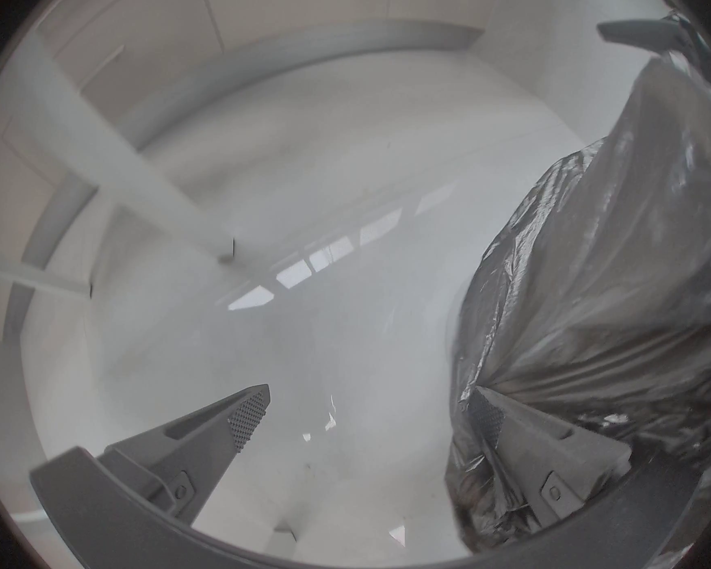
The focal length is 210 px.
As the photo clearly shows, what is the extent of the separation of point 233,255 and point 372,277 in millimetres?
173

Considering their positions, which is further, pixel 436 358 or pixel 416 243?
pixel 416 243

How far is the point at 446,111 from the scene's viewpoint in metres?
0.321

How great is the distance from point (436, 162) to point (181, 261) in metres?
0.392

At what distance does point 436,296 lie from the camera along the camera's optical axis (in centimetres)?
22.9

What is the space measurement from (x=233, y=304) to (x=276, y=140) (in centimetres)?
26.5

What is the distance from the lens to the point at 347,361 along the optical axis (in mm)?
211

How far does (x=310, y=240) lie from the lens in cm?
24.5

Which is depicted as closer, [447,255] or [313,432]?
[313,432]

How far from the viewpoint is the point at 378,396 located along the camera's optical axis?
20.1cm

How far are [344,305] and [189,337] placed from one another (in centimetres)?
19.6

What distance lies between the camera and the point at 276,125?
0.990 ft

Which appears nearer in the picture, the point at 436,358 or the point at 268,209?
the point at 436,358

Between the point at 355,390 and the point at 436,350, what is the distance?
97 millimetres

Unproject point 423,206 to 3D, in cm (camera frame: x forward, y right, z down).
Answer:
(25.9, 8.9, -10.2)

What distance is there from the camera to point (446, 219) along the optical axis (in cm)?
25.5

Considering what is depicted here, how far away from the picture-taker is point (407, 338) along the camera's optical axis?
21.7 cm

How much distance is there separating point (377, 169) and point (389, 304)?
190 millimetres

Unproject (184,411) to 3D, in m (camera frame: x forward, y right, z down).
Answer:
(0.189, -0.210, 0.154)

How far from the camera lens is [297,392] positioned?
0.202 metres

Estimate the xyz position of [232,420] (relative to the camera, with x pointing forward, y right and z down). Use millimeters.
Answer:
(63, -46, 50)
